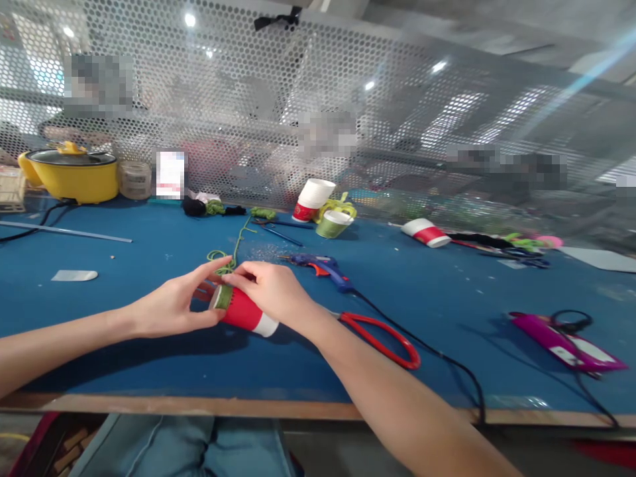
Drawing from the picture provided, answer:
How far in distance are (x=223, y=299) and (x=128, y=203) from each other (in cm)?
46.7

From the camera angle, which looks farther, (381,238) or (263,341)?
(381,238)

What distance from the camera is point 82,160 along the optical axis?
0.993 ft

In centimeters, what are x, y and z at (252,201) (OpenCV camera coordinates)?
(-19.8, -15.8, 65.1)

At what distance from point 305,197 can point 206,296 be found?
0.436 meters

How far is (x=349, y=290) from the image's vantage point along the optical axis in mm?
433

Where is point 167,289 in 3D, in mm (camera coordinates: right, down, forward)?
(-151, 74, 185)

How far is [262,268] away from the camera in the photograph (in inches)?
9.54

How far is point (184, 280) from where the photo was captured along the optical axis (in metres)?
0.199

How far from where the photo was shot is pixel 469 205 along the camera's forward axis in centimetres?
122.4

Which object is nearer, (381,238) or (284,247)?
(284,247)

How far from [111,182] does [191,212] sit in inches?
8.60

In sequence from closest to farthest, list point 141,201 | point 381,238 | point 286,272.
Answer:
point 286,272
point 141,201
point 381,238

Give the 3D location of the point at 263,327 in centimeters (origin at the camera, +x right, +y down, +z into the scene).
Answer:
(-6.0, 13.7, 24.2)

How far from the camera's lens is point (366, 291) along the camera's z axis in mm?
459

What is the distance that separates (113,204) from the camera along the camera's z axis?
383mm

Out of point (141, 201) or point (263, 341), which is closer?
point (263, 341)

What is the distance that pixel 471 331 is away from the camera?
18.67 inches

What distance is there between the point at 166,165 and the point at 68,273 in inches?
16.34

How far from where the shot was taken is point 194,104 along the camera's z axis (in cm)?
207.8

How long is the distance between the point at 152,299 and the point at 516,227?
130.6 cm

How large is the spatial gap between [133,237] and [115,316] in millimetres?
261

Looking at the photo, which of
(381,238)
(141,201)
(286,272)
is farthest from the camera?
(381,238)
